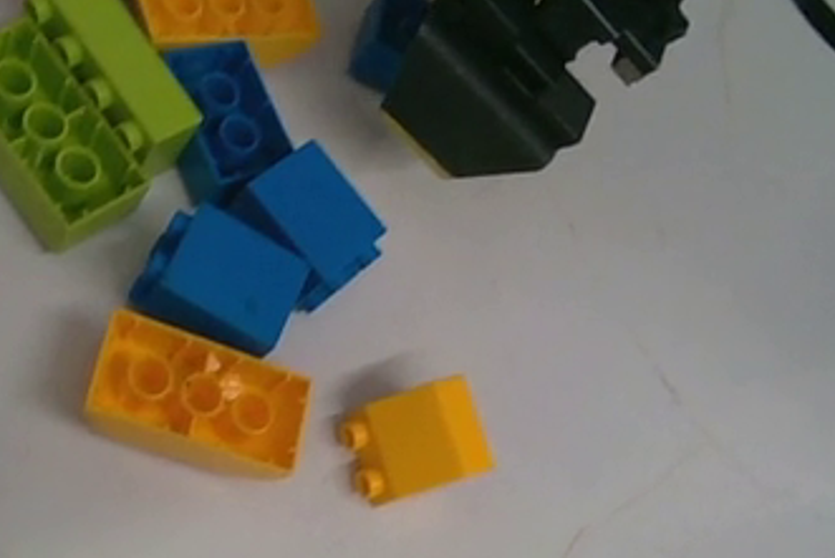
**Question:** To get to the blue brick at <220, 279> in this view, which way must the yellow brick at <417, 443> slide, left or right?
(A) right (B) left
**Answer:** (B)

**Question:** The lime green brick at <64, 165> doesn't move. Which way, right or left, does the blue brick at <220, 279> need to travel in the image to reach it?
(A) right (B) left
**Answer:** (B)

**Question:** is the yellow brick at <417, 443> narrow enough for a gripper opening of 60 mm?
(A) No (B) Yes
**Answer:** (B)

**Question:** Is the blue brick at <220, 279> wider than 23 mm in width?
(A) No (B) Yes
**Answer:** (B)

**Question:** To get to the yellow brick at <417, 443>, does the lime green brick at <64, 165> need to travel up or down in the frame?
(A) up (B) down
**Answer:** (B)

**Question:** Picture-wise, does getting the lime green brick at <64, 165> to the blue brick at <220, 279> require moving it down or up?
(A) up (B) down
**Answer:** (B)

